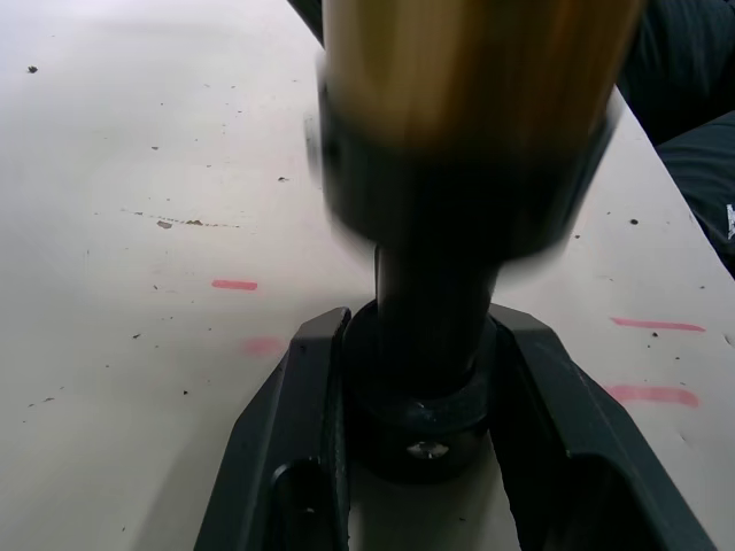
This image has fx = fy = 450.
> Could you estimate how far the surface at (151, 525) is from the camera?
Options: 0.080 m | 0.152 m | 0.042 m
0.080 m
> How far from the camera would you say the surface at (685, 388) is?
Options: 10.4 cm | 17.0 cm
10.4 cm
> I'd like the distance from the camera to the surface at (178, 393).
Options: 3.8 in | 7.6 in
3.8 in
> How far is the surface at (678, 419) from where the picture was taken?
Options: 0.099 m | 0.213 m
0.099 m
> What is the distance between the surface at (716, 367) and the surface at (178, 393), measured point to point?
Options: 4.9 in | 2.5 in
4.9 in
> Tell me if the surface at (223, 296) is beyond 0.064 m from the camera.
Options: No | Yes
Yes
